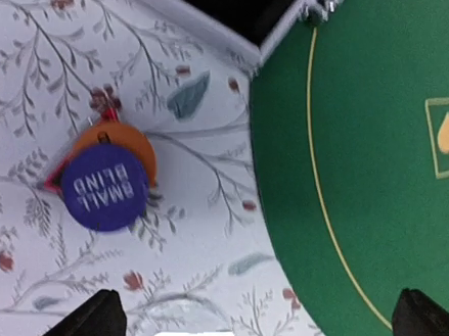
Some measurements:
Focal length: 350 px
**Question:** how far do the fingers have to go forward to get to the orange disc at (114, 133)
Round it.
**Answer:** Around 9 cm to go.

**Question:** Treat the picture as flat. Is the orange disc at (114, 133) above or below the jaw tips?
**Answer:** In the picture, the orange disc at (114, 133) is above the jaw tips.

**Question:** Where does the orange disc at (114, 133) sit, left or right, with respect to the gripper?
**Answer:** Confirmed: left.

